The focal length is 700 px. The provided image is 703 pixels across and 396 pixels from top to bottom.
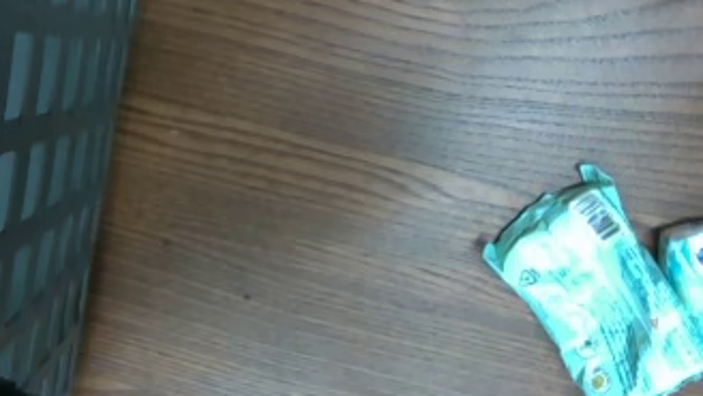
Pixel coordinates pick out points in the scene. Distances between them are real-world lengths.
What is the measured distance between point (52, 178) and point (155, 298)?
144 millimetres

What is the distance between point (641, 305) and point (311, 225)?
0.177 m

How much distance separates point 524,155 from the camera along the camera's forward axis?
371 millimetres

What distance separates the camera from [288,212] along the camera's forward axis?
1.249 ft

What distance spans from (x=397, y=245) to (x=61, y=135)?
0.186m

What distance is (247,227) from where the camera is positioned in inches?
15.08

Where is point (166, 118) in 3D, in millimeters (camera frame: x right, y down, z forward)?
(-99, -43, 374)

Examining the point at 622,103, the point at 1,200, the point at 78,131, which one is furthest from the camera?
the point at 622,103

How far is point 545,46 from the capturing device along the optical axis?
0.361m

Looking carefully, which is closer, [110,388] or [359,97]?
[359,97]

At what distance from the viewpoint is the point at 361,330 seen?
1.282 feet

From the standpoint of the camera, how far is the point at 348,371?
15.55 inches

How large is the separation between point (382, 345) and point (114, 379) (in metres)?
0.154

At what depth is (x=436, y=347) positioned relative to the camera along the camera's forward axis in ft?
1.282

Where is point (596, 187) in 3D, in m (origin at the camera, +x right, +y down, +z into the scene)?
(0.127, -0.006, 0.357)

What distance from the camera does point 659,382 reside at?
35.0cm

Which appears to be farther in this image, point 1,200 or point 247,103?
point 247,103

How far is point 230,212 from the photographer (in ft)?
1.253

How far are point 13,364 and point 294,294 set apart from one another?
0.158 m

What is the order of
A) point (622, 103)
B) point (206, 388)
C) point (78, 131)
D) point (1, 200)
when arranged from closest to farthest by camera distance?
point (1, 200) < point (78, 131) < point (622, 103) < point (206, 388)

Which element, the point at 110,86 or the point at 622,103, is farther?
the point at 622,103

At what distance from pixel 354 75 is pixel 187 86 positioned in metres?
0.089

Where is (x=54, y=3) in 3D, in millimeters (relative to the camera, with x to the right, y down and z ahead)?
(-98, -64, 229)
